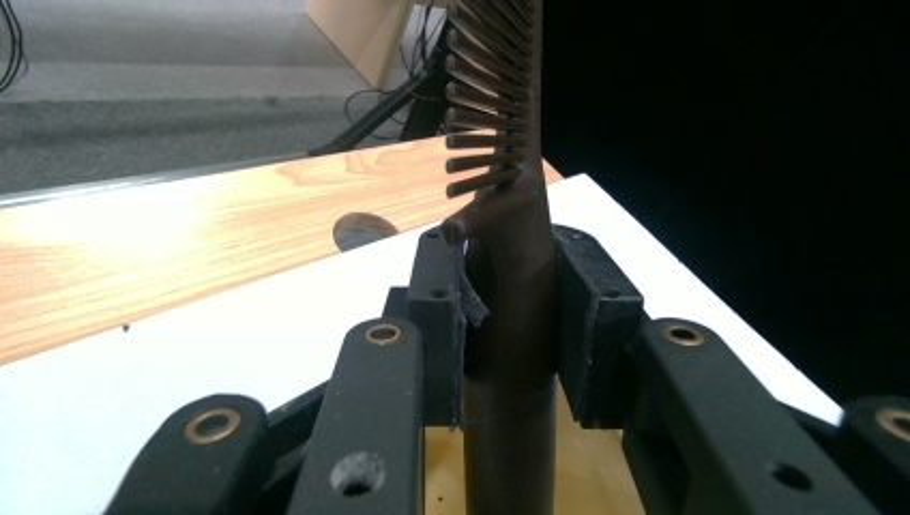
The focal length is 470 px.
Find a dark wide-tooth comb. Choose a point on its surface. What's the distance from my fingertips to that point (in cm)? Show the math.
Where the fingertips would meet: pixel (496, 265), depth ≈ 11.2 cm
Dark wide-tooth comb: pixel (503, 228), depth ≈ 8.9 cm
Ahead = object depth - fingertip depth = 8.9 - 11.2 = -2.3 cm
Right of the fingertips ≈ -0.1 cm
Down from the fingertips ≈ -0.8 cm
Straight-line distance = √(ahead² + right² + down²) = √((-2.3)² + (-0.1)² + (-0.8)²) = 2.4 cm
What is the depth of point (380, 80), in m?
1.797
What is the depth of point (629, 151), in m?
1.075
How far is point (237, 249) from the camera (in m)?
0.275
